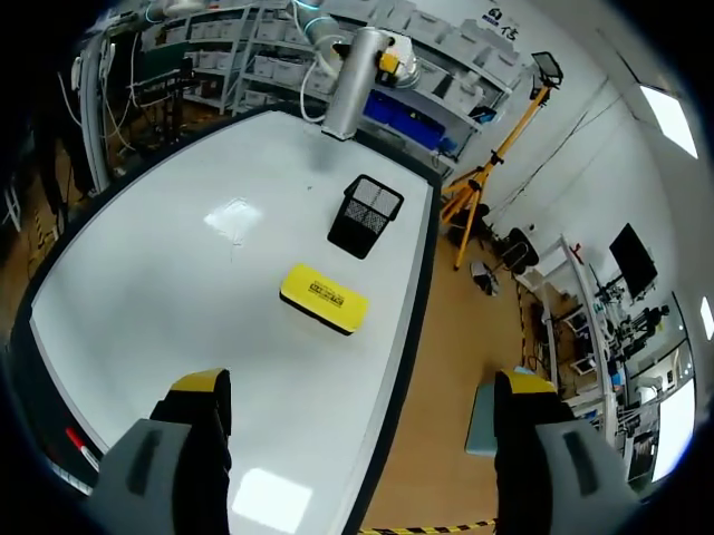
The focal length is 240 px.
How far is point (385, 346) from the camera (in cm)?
31.1
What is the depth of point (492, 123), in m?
1.424
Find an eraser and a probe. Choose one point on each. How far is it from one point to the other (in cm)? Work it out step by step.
Eraser: pixel (324, 299), depth ≈ 28.5 cm
Probe: pixel (347, 89), depth ≈ 25.8 cm
Gap across the image ≈ 29.2 cm
Depth gap = 28.5 - 25.8 = 2.7 cm
Straight-line distance = sqrt(gap across the image^2 + depth gap^2) = sqrt(29.2^2 + 2.7^2) = 29.3 cm
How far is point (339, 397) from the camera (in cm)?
24.9
